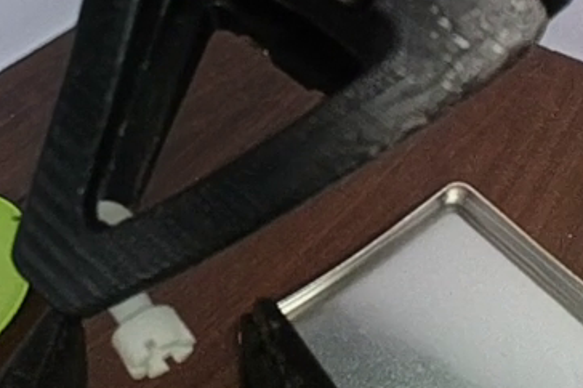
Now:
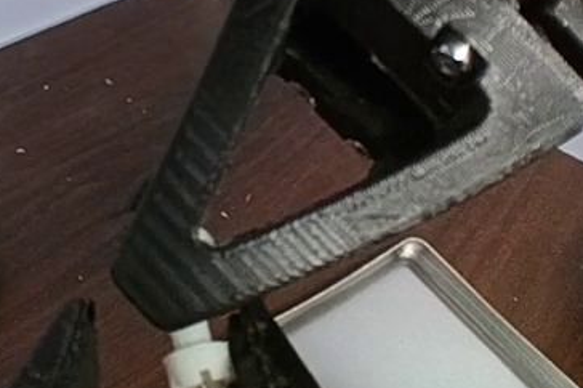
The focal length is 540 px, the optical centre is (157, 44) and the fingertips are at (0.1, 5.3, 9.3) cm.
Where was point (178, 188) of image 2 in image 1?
[59, 167]
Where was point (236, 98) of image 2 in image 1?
[104, 65]
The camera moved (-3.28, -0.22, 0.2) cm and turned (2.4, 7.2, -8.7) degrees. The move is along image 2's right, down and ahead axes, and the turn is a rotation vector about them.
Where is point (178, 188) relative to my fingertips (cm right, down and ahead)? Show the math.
Same point in image 1: (59, 167)
Lens distortion: small
Without the rotation = (59, 167) rotated by (-2.4, -7.2, 8.7) degrees = (-35, 173)
Shift in x = -35 − 178 = -213 px
Pixels from centre = -35 − 157 = -192 px
Depth = (focal length × move right − pixels from centre × move ahead) / shift = (540 × (-3.28) − (-192) × 0.2) / (-213) = (-1771.2 − (-38.4)) / (-213) = -1732.8 / (-213) = 8.1 cm
Right of the camera = (x − centre x) × depth / focal length = (178 − 157) × 8.1 / 540 = 0.3 cm
Down from the camera = (y − centre y) × depth / focal length = (188 − 44) × 8.1 / 540 = 2.2 cm
From the fingertips = (right, down, depth) − fingertips = (0.3, 2.2, 8.1) − (0.1, 5.3, 9.3) = (0.2, -3.1, -1.2) cm
Between the fingers? no
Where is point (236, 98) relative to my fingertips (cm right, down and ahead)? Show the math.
Same point in image 1: (104, 65)
Lens distortion: small
Without the rotation = (104, 65) rotated by (-2.4, -7.2, 8.7) degrees = (30, 75)
Shift in x = 30 − 236 = -206 px
Pixels from centre = 30 − 157 = -127 px
Depth = (focal length × move right − pixels from centre × move ahead) / shift = (540 × (-3.28) − (-127) × 0.2) / (-206) = (-1771.2 − (-25.4)) / (-206) = -1745.8 / (-206) = 8.5 cm
Right of the camera = (x − centre x) × depth / focal length = (236 − 157) × 8.5 / 540 = 1.2 cm
Down from the camera = (y − centre y) × depth / focal length = (98 − 44) × 8.5 / 540 = 0.8 cm
From the fingertips = (right, down, depth) − fingertips = (1.2, 0.8, 8.5) − (0.1, 5.3, 9.3) = (1.1, -4.5, -0.8) cm
Between the fingers? no
